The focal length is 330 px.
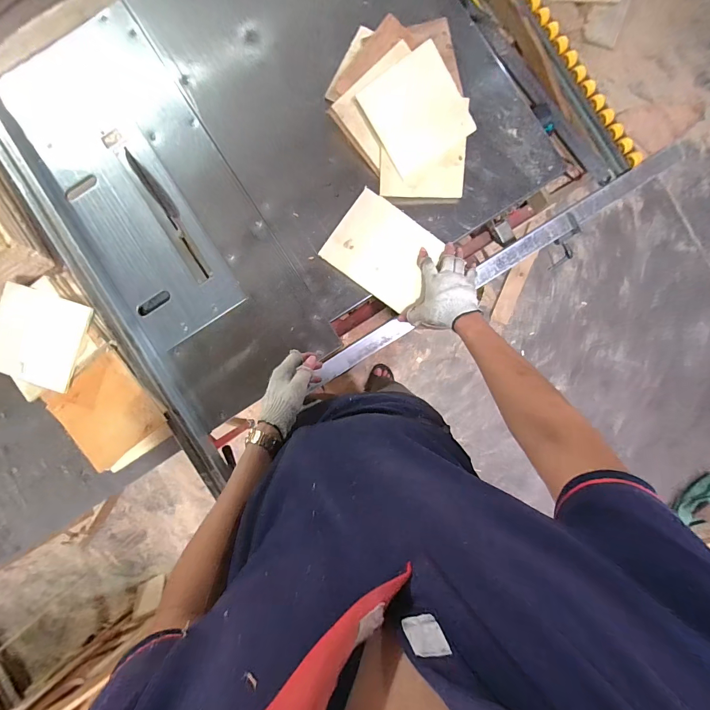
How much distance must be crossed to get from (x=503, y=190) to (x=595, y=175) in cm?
23.0

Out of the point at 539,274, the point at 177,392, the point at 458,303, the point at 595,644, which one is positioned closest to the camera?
the point at 595,644

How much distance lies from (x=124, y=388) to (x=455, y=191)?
736 millimetres

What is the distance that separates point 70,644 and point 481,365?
6.178 feet

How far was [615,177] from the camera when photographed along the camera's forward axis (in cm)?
69.2

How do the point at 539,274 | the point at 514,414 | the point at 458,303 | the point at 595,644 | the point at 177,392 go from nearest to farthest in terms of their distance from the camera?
1. the point at 595,644
2. the point at 514,414
3. the point at 458,303
4. the point at 177,392
5. the point at 539,274

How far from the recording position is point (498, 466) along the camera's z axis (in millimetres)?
1328

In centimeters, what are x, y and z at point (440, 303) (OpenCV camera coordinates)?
(15.0, -9.0, 58.6)

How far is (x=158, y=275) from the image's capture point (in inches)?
26.58

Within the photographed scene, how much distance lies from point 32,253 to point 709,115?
7.323 feet

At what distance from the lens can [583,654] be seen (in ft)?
0.539

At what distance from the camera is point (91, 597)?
4.401 feet

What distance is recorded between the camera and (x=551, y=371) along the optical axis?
1294 mm

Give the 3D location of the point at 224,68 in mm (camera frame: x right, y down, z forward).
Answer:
(-266, -583, 679)

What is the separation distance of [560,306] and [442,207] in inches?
35.92

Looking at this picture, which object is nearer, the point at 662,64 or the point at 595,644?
the point at 595,644

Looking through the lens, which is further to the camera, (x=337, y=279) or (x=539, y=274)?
(x=539, y=274)

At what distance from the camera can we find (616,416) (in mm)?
1289

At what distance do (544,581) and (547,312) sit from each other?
132.5cm

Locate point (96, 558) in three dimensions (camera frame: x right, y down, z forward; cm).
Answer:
(-103.6, 81.6, 133.6)

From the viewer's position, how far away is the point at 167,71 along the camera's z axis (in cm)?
66.6

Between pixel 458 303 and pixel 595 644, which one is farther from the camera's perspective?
pixel 458 303

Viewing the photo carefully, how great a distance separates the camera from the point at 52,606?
53.13 inches
